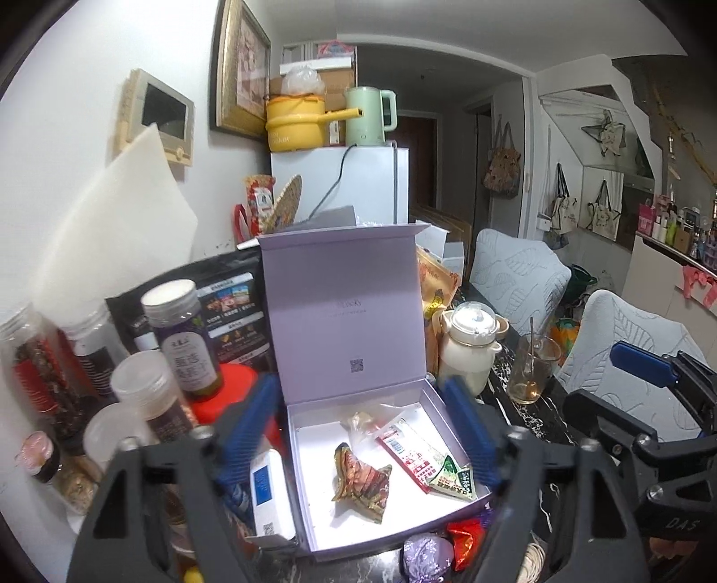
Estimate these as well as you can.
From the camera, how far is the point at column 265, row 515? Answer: roughly 0.20 m
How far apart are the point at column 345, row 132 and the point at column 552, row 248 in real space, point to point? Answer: roughly 1.78 m
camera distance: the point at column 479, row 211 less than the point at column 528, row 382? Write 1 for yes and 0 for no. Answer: 0
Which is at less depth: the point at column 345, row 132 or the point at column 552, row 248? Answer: the point at column 345, row 132
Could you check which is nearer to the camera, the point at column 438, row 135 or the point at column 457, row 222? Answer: the point at column 457, row 222
